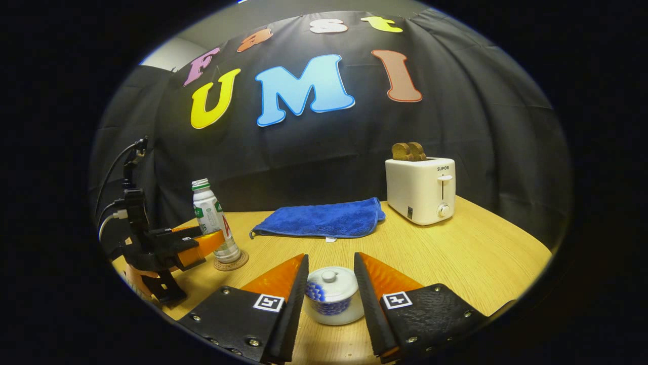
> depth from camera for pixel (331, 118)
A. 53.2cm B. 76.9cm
A. 53.2cm
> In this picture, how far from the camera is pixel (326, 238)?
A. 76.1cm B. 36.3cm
B. 36.3cm
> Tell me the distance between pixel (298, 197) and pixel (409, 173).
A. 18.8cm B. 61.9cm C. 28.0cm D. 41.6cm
D. 41.6cm
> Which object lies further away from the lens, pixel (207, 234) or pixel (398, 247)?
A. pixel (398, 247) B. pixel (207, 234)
A. pixel (398, 247)
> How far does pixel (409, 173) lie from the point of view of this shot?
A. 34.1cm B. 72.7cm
A. 34.1cm
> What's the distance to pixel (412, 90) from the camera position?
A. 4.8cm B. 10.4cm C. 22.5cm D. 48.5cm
D. 48.5cm
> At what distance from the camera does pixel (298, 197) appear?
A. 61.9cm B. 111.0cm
A. 61.9cm
